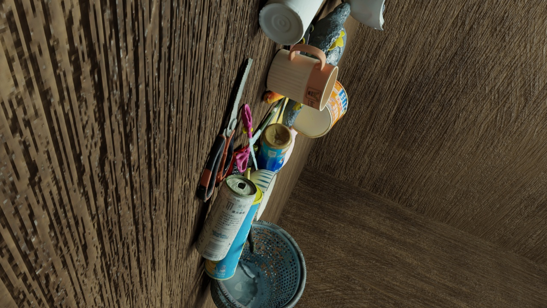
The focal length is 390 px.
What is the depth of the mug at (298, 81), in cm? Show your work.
Edges: (272, 61), (333, 85)
Real size parallel to the image plane ~ 11.7 cm
Size in the image = sqrt((333 - 272)**2 + (85 - 61)**2) = 66 px
Depth = focal length * real size / size in the image = 390 * 11.7 / 66 = 69.1 cm
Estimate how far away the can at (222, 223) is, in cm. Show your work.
Edges: (245, 177), (205, 258)
Real size parallel to the image plane ~ 14.9 cm
Size in the image = sqrt((245 - 205)**2 + (258 - 177)**2) = 90 px
Depth = focal length * real size / size in the image = 390 * 14.9 / 90 = 64.6 cm
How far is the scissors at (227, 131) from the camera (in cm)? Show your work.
Edges: (252, 60), (200, 200)
Real size parallel to the image plane ~ 21.8 cm
Size in the image = sqrt((252 - 200)**2 + (200 - 60)**2) = 149 px
Depth = focal length * real size / size in the image = 390 * 21.8 / 149 = 57.1 cm
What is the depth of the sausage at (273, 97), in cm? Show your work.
Edges: (263, 99), (284, 96)
Real size parallel to the image plane ~ 4.4 cm
Size in the image = sqrt((284 - 263)**2 + (99 - 96)**2) = 21 px
Depth = focal length * real size / size in the image = 390 * 4.4 / 21 = 81.7 cm
